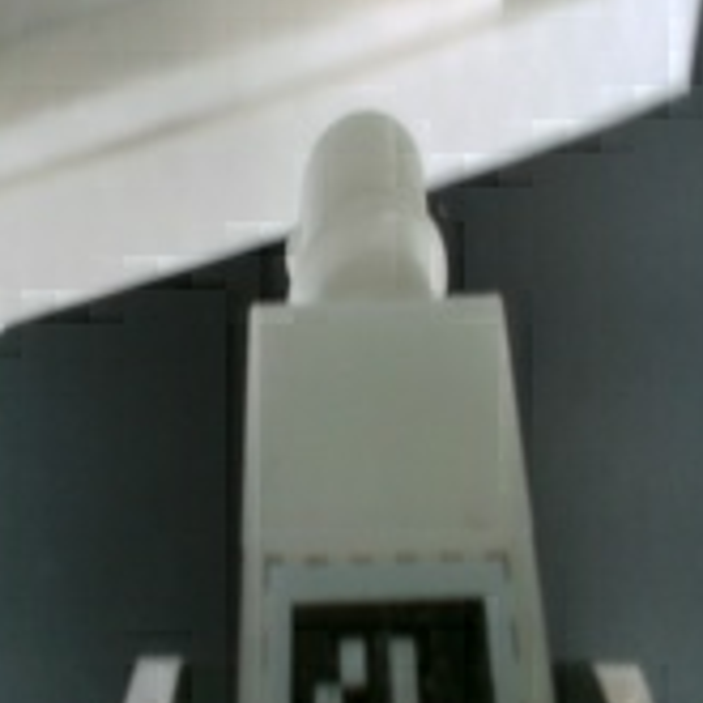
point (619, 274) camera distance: 224 mm
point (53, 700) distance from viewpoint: 270 mm
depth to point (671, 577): 287 mm
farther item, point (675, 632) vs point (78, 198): Point (675, 632)
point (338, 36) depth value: 152 mm
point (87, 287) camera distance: 166 mm
